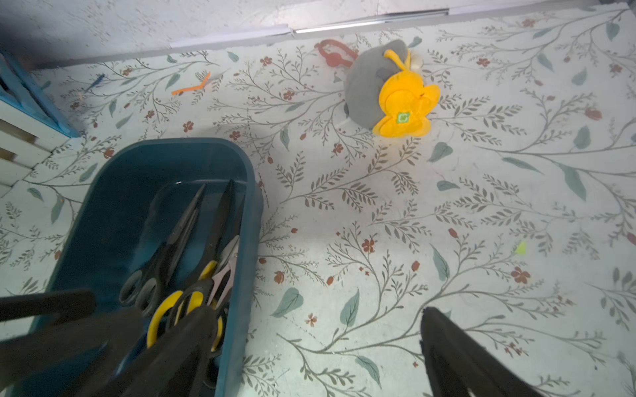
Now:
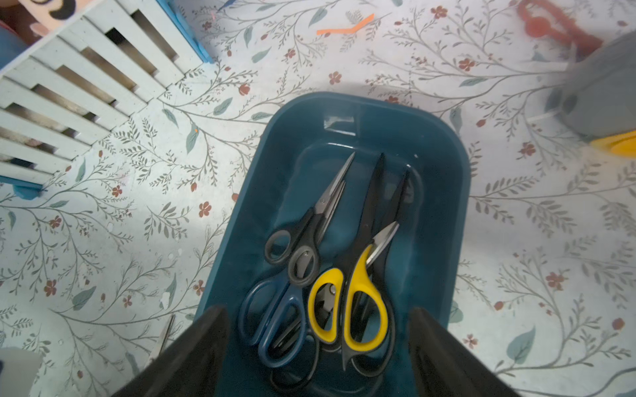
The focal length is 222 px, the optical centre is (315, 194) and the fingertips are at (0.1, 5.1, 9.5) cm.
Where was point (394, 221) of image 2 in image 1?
[237, 235]
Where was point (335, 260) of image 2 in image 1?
[183, 283]
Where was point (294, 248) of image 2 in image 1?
[144, 283]
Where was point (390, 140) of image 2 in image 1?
[233, 168]
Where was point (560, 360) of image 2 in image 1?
[380, 310]
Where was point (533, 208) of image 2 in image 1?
[346, 192]
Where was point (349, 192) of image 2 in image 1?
[204, 219]
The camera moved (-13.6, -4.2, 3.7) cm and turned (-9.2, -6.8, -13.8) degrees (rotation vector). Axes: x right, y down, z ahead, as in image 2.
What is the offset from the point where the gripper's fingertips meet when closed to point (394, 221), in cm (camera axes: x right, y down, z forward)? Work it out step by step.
In image 1: (237, 235)
Lens distortion: small
Corrected for the turn = (237, 235) rotated by (9.2, 6.8, 13.8) degrees = (263, 183)
Disparity in x = 263 - 394 = -131 px
Pixels from centre = 263 - 315 = -52 px
Depth = (focal length · move right - pixels from centre · move ahead) / disparity = (222 · (-13.6) - (-52) · 3.7) / (-131) = (-3019.2 - (-192.4)) / (-131) = -2826.8 / (-131) = 21.6 cm
Right of the camera = (x - centre x) · depth / focal length = (394 - 315) · 21.6 / 222 = 7.7 cm
Down from the camera = (y - centre y) · depth / focal length = (221 - 194) · 21.6 / 222 = 2.6 cm
From the fingertips = (right, down, depth) - fingertips = (7.7, 2.6, 21.6) - (0.1, 5.1, 9.5) = (7.6, -2.5, 12.1) cm
If I closed now, would that point be between the fingertips? no
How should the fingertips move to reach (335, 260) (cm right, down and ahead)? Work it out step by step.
In image 1: (183, 283)
Lens distortion: small
Corrected for the turn = (183, 283) rotated by (9.2, 6.8, 13.8) degrees = (209, 213)
Disparity in x = 209 - 335 = -126 px
Pixels from centre = 209 - 315 = -106 px
Depth = (focal length · move right - pixels from centre · move ahead) / disparity = (222 · (-13.6) - (-106) · 3.7) / (-126) = (-3019.2 - (-392.2)) / (-126) = -2627 / (-126) = 20.8 cm
Right of the camera ≈ 1.9 cm
Down from the camera ≈ 5.8 cm
From the fingertips = (right, down, depth) - fingertips = (1.9, 5.8, 20.8) - (0.1, 5.1, 9.5) = (1.8, 0.7, 11.3) cm
If I closed now, would that point be between the fingertips? no
